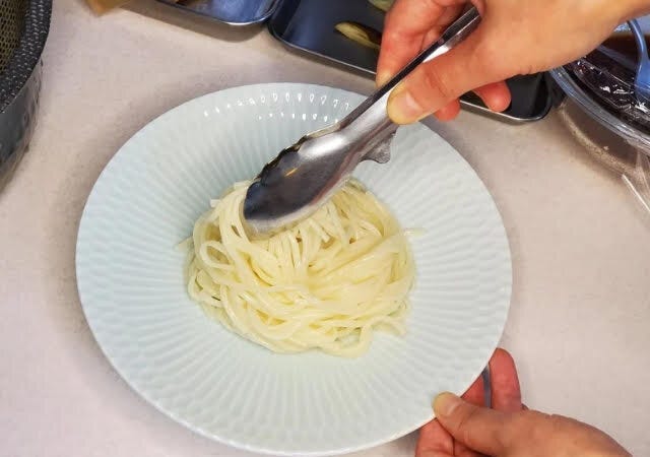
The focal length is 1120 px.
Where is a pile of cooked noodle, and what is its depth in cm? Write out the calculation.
Position in the image: (305, 274)
Opposite edges: (185, 270), (412, 278)
Apparent size = √((412 − 185)² + (278 − 270)²) = 227 px
Physical size ≈ 13.2 cm
Distance from the camera = focal length × physical size / apparent size = 1120 × 13.2 / 227 = 65.1 cm
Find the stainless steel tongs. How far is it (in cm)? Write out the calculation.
Position in the image: (334, 150)
Opposite edges: (249, 227), (478, 18)
Apparent size = √((478 − 249)² + (227 − 18)²) = 310 px
Physical size ≈ 16.3 cm
Distance from the camera = focal length × physical size / apparent size = 1120 × 16.3 / 310 = 58.9 cm
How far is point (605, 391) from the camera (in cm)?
65.9
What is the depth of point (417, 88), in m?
0.553
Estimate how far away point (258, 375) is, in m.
0.598
